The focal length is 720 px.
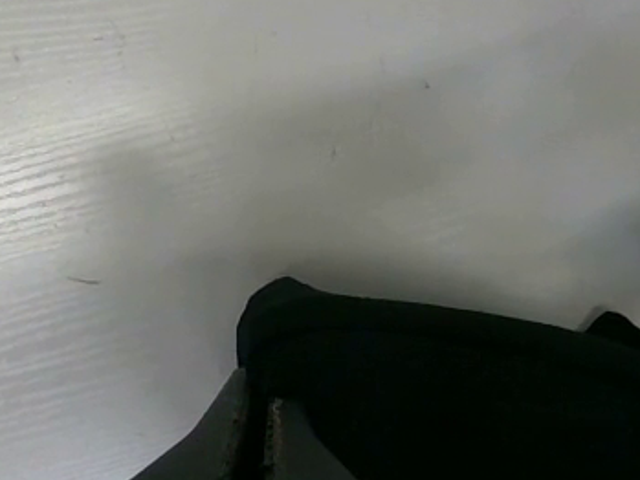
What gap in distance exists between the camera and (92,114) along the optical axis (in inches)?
11.10

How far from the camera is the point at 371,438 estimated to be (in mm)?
290

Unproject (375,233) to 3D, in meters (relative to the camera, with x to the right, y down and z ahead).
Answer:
(0.024, -0.002, 0.316)

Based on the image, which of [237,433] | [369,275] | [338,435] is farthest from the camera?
[369,275]

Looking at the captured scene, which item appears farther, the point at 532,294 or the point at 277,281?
the point at 532,294

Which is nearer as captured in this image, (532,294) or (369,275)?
(369,275)

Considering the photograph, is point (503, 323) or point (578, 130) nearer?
point (503, 323)

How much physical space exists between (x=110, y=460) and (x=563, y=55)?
0.874 ft

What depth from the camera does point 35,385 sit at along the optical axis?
0.926ft

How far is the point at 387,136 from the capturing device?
315mm

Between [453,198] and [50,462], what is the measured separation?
0.206m

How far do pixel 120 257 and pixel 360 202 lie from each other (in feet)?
0.340

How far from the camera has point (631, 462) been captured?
0.309 m

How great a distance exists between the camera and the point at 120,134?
0.935ft

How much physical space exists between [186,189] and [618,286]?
0.211 m

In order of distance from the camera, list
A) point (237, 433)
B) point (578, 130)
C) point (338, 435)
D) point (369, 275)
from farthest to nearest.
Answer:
point (578, 130), point (369, 275), point (338, 435), point (237, 433)

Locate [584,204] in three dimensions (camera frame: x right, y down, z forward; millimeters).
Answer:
(123, -16, 342)

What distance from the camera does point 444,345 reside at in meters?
0.293

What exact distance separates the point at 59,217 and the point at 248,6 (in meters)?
0.113

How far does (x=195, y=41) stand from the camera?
0.954ft

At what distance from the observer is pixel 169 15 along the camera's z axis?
0.287 metres

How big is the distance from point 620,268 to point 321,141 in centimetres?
16.0

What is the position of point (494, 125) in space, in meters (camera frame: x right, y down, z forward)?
(0.077, -0.050, 0.327)
